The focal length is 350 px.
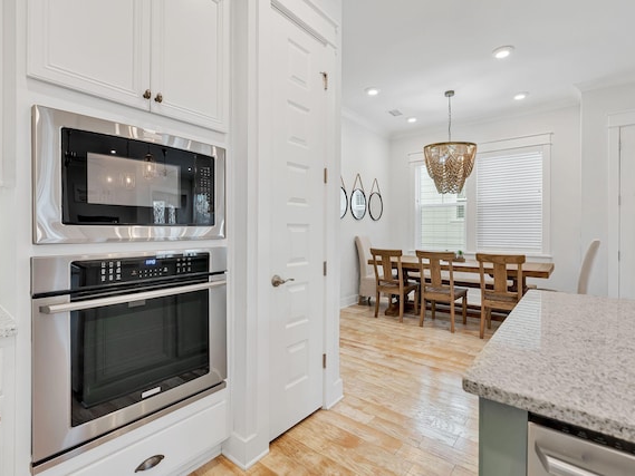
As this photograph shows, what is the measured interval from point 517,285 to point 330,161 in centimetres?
279

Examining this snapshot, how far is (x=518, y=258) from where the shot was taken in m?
3.61

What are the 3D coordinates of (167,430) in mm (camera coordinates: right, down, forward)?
(-654, 843, 1488)

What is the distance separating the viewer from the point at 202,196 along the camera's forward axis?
1.62 meters

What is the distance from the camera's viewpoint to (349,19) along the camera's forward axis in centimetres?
290

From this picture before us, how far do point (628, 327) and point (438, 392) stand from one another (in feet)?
5.67

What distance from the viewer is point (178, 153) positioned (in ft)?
4.98

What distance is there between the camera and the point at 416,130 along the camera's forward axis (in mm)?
5880

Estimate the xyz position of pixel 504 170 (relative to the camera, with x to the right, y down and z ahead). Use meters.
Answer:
(2.76, -1.01, 5.22)

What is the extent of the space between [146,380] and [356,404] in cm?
147

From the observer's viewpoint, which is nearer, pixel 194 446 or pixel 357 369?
pixel 194 446

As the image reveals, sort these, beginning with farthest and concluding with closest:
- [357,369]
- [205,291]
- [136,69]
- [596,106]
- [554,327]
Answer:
[596,106] → [357,369] → [205,291] → [136,69] → [554,327]

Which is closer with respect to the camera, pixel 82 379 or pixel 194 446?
pixel 82 379

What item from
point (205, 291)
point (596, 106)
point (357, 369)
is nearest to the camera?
point (205, 291)

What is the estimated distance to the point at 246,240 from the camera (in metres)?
1.72

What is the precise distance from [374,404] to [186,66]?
2.31 meters

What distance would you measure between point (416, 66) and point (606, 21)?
1.54m

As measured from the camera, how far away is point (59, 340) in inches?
45.7

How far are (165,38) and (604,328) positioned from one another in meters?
1.90

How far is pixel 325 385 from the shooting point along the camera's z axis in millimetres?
2295

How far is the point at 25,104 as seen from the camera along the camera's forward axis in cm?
110

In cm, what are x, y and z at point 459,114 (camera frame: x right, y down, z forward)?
(207, -182, 516)
